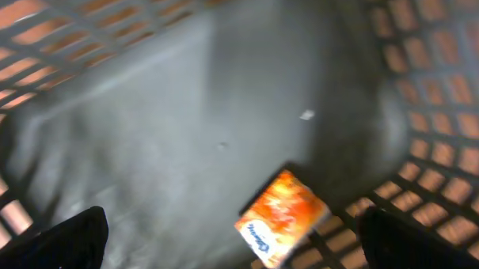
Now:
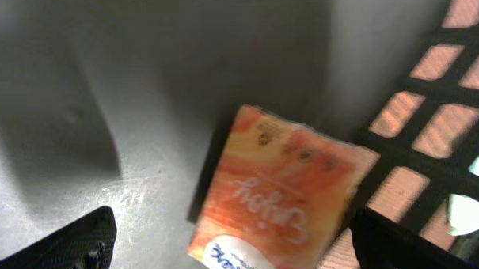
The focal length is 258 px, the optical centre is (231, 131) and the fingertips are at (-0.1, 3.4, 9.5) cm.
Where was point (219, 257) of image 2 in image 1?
[251, 228]
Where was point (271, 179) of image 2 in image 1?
[286, 202]
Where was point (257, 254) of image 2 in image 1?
[269, 231]
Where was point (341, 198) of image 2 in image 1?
[312, 220]
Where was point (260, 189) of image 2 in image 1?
[280, 205]
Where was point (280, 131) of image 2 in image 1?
[298, 185]
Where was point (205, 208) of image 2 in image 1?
[252, 206]
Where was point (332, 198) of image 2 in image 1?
[308, 218]
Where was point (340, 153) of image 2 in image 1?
[318, 202]
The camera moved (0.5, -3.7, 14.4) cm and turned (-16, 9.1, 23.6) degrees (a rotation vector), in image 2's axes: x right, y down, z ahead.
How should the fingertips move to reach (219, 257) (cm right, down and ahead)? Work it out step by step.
Match in image 1: (251, 228)
Lens distortion: small
Without the rotation = (251, 228) rotated by (16, -9.1, -23.6) degrees = (231, 146)
Shift in y = 146 - 257 = -111 px
Pixels from centre = 146 - 131 = 15 px
Depth = (focal length * move down - pixels from centre * move ahead) / shift = (258 * (-3.7) - 15 * 14.4) / (-111) = (-954.6 - 216) / (-111) = -1170.6 / (-111) = 10.5 cm
Right of the camera = (x - centre x) * depth / focal length = (219 - 231) * 10.5 / 258 = -0.5 cm
Down from the camera = (y - centre y) * depth / focal length = (257 - 131) * 10.5 / 258 = 5.1 cm
Offset = (right, down, depth) - fingertips = (-0.5, 5.1, 10.5) - (-0.1, 3.4, 9.5) = (-0.4, 1.7, 1.0) cm
Would the fingertips close on that exact spot? no
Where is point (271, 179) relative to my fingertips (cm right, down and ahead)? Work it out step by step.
Match in image 1: (286, 202)
Lens distortion: small
Without the rotation = (286, 202) rotated by (16, -9.1, -23.6) degrees = (252, 111)
Shift in y = 111 - 179 = -68 px
Pixels from centre = 111 - 131 = -20 px
Depth = (focal length * move down - pixels from centre * move ahead) / shift = (258 * (-3.7) - (-20) * 14.4) / (-68) = (-954.6 - (-288)) / (-68) = -666.6 / (-68) = 9.8 cm
Right of the camera = (x - centre x) * depth / focal length = (271 - 231) * 9.8 / 258 = 1.5 cm
Down from the camera = (y - centre y) * depth / focal length = (179 - 131) * 9.8 / 258 = 1.8 cm
Offset = (right, down, depth) - fingertips = (1.5, 1.8, 9.8) - (-0.1, 3.4, 9.5) = (1.6, -1.6, 0.3) cm
Would the fingertips close on that exact spot? maybe
